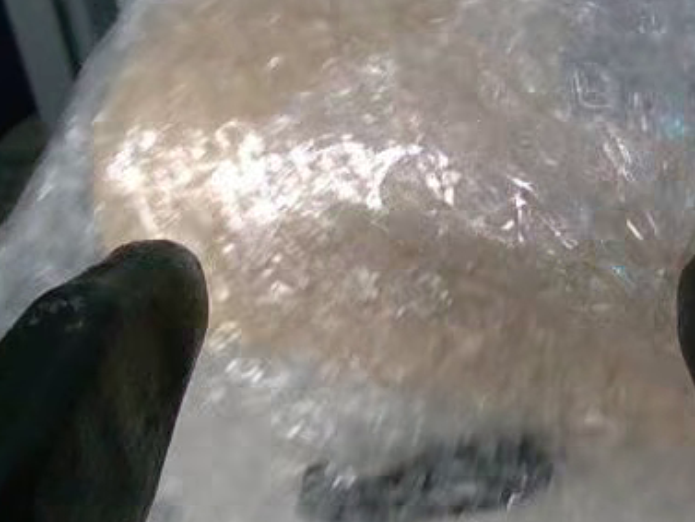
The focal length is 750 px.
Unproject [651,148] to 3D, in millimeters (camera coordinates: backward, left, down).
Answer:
(-109, -46, -17)

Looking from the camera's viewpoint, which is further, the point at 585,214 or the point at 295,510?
the point at 295,510

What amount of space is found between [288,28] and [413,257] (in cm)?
4.7

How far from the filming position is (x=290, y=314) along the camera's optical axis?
5.44 inches

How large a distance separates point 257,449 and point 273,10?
0.285 ft

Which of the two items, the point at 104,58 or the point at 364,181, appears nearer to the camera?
the point at 364,181

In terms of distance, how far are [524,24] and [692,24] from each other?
0.026 metres

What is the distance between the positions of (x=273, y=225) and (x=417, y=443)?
49 millimetres

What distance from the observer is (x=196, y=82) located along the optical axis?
13.6cm

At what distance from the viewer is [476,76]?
0.390ft

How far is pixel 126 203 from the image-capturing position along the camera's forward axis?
5.61 inches

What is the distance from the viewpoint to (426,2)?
0.125m

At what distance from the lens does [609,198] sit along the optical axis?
111 millimetres

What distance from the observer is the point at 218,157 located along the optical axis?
133mm

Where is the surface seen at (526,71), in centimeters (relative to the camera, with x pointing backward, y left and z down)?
(-11.7, -2.9, -3.0)

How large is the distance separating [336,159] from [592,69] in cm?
4.4

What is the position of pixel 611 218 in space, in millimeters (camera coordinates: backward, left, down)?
(-112, -40, -6)

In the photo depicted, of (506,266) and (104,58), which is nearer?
(506,266)

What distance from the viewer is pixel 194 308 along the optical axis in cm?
12.7

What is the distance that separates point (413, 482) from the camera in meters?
0.145

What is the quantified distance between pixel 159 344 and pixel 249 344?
4.8 centimetres
